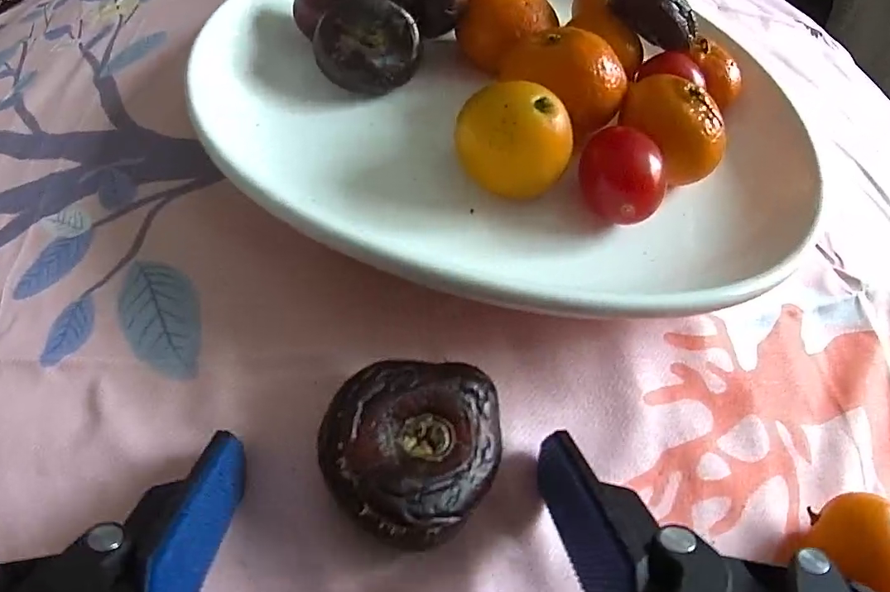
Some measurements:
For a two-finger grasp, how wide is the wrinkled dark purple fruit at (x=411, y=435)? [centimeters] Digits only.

3.9

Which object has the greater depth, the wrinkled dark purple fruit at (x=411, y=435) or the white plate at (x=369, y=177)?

white plate

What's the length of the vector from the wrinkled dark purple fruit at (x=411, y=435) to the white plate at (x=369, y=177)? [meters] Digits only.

0.090

